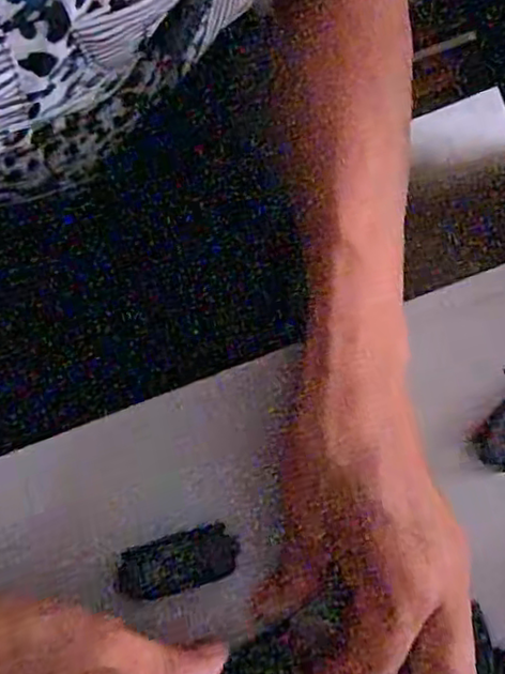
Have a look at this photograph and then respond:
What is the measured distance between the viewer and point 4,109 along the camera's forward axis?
272 millimetres

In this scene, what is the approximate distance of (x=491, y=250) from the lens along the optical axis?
63.5 cm

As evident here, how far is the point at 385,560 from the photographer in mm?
250

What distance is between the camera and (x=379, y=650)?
254 millimetres

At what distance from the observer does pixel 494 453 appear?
1.022 feet

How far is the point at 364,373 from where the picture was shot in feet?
0.90

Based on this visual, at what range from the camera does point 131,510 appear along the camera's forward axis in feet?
1.03

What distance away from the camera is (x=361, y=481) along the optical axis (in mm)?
258

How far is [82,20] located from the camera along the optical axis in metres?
0.24
